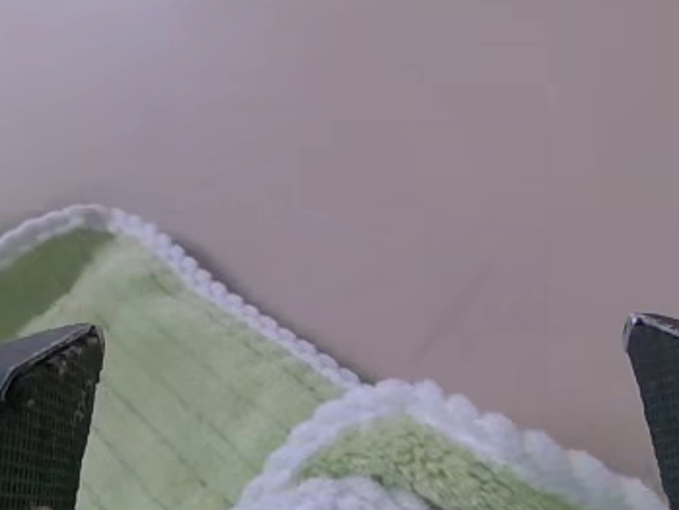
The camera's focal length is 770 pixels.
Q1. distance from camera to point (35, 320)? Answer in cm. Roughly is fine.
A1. around 26 centimetres

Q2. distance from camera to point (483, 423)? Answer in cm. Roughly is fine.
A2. around 15 centimetres

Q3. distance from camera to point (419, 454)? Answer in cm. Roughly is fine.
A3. around 15 centimetres

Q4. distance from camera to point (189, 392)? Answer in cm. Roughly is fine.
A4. around 21 centimetres

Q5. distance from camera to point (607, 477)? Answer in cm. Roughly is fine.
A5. around 14 centimetres

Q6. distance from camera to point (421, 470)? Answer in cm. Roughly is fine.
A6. around 15 centimetres

